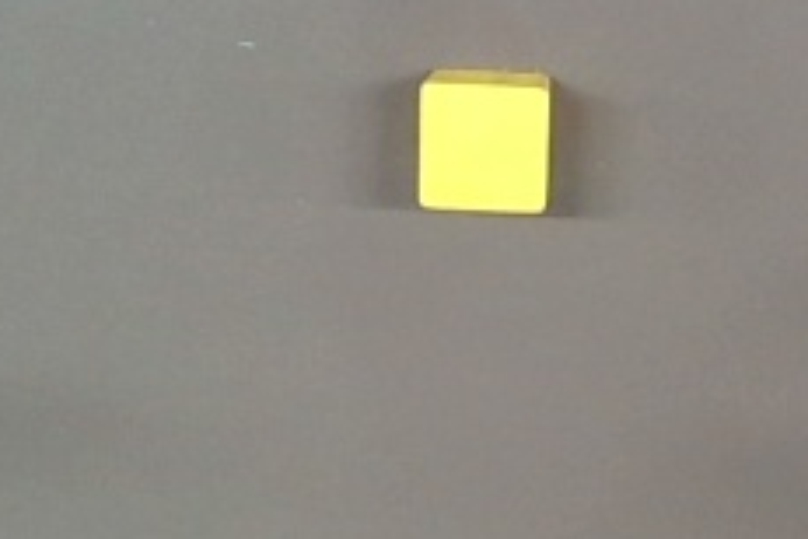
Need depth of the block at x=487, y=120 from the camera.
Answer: 52.0 cm
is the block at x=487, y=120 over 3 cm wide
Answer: yes
